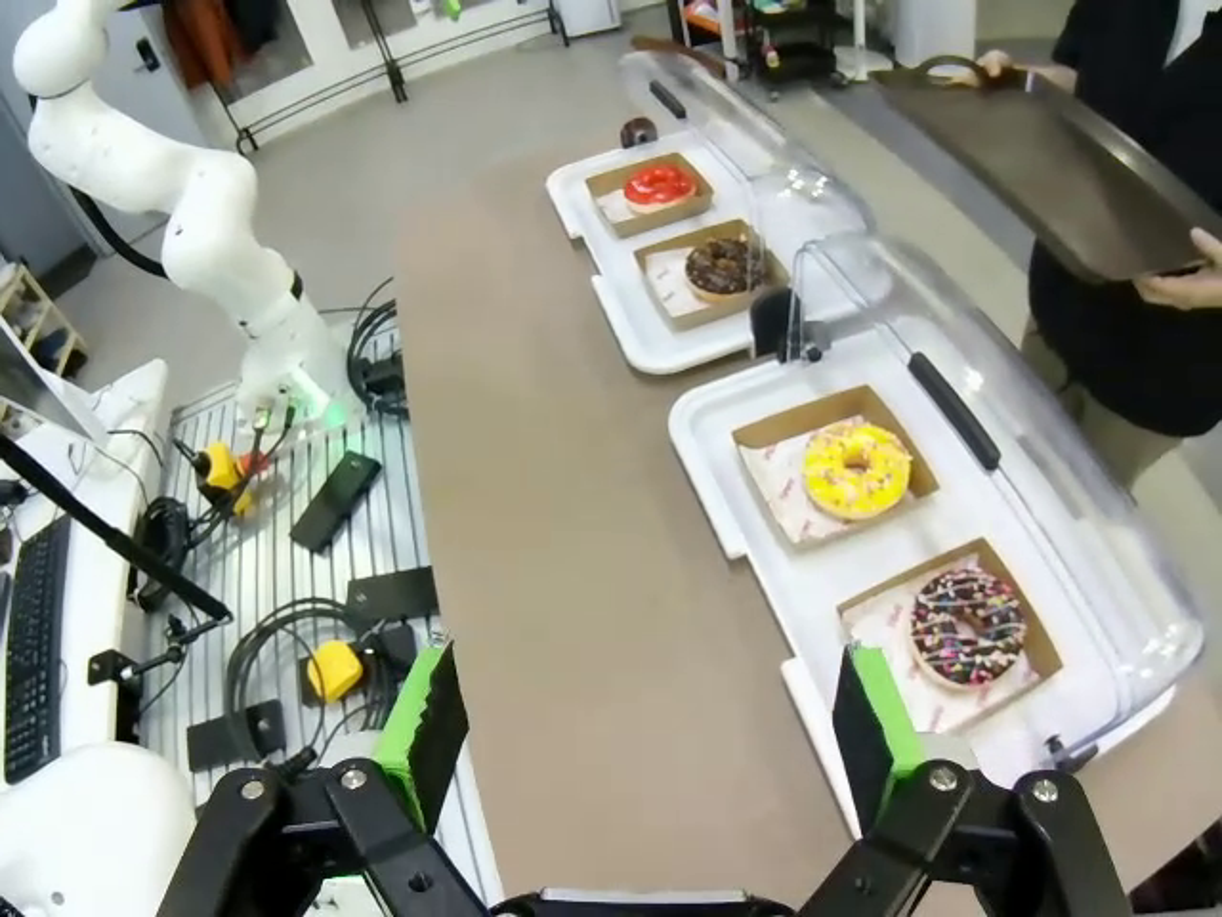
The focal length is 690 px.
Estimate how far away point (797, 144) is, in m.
0.658
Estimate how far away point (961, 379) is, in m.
0.434
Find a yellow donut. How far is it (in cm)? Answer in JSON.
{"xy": [860, 467], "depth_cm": 59.3}
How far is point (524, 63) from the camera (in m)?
3.418
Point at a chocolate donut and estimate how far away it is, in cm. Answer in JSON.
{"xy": [722, 266], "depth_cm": 75.3}
